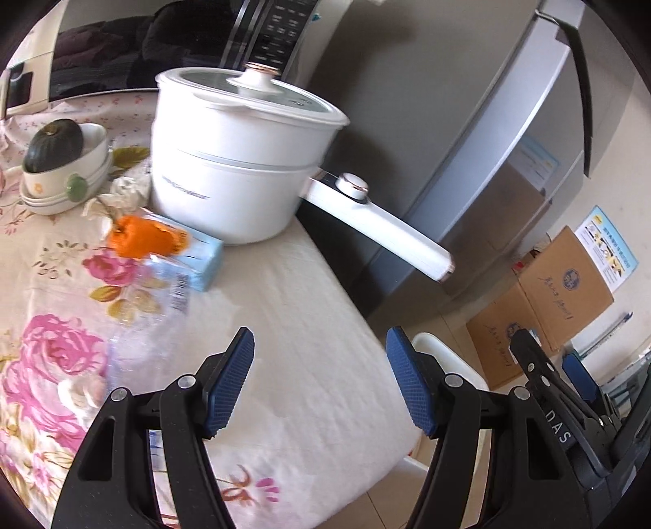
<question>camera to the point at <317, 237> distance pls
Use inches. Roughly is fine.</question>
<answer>~24 inches</answer>
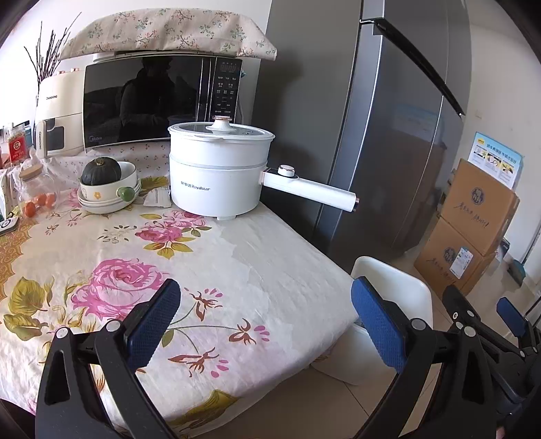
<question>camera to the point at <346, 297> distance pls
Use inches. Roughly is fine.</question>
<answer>~12 inches</answer>
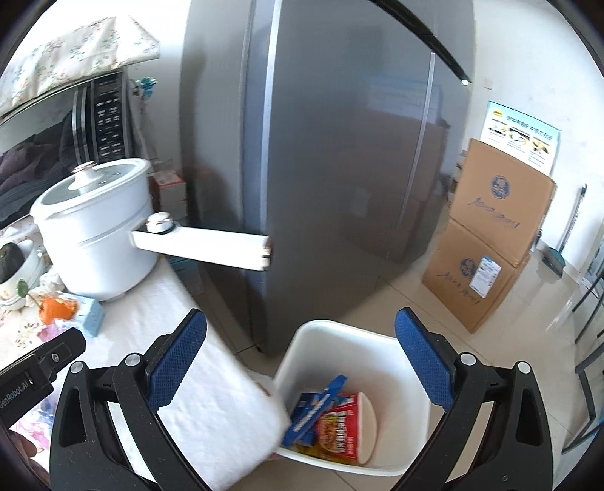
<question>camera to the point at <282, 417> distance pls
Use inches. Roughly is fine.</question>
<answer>~8 inches</answer>
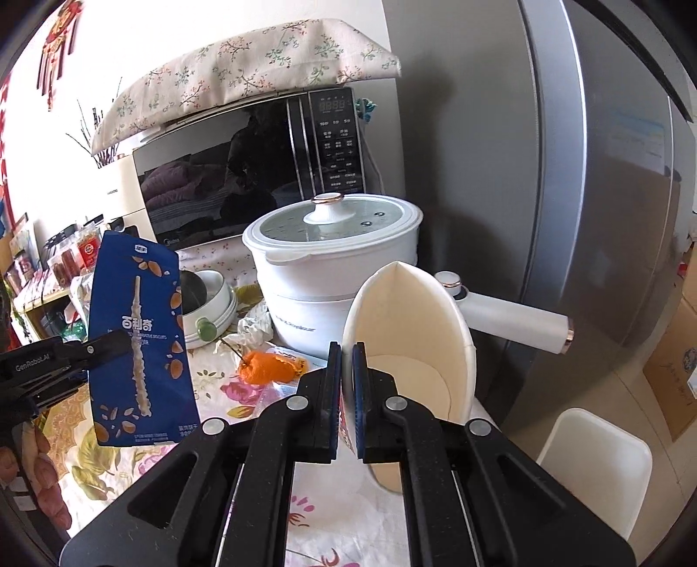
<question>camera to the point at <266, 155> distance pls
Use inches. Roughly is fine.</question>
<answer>~17 inches</answer>
